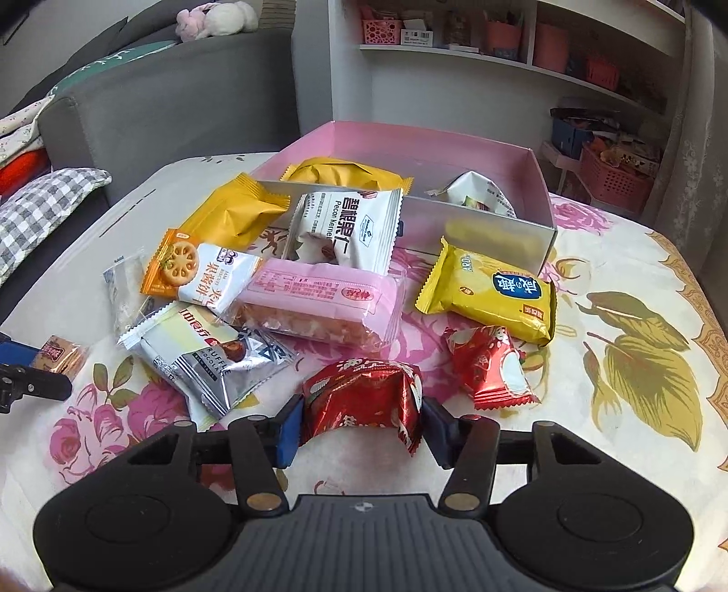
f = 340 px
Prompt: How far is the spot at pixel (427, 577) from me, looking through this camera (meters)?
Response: That's 0.038 meters.

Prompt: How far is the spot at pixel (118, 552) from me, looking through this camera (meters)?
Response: That's 0.033 meters.

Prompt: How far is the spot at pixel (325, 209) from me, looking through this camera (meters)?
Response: That's 0.202 meters.

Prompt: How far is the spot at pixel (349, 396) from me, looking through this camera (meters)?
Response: That's 0.122 meters.

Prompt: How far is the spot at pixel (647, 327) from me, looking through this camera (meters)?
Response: That's 0.200 meters.

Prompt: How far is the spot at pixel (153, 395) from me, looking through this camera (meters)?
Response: That's 0.173 meters.

